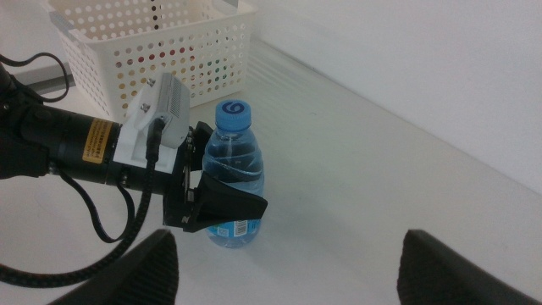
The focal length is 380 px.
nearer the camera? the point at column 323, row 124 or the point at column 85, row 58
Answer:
the point at column 85, row 58
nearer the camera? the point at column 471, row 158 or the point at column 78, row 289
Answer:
the point at column 78, row 289
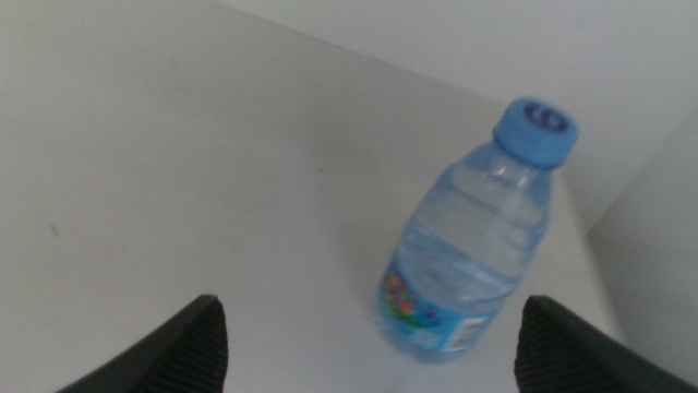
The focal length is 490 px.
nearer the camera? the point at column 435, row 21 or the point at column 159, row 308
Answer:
the point at column 159, row 308
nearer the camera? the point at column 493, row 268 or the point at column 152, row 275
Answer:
the point at column 493, row 268
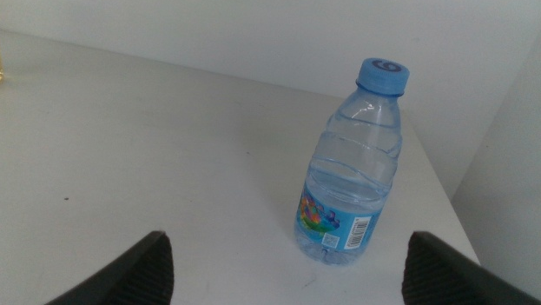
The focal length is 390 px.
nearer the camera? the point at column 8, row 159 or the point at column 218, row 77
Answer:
the point at column 8, row 159
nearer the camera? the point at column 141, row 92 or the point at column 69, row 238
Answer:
the point at column 69, row 238
